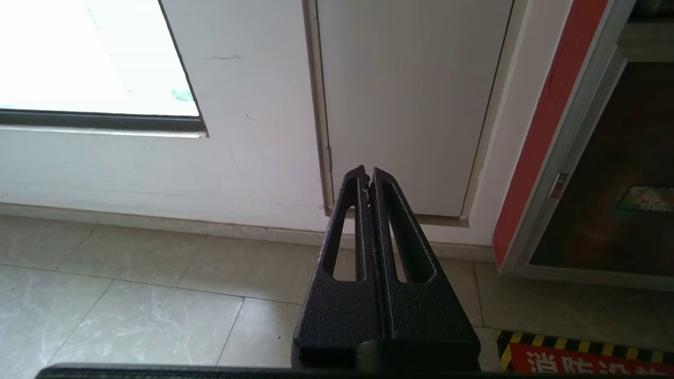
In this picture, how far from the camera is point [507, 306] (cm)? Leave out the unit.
125.1
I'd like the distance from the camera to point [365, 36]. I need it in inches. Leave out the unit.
37.4
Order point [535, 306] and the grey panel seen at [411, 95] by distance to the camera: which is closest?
grey panel seen at [411, 95]
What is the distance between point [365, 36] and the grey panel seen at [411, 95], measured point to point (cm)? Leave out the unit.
21.9
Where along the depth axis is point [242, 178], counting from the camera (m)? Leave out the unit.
1.334
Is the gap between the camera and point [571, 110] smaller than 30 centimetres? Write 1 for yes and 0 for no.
0
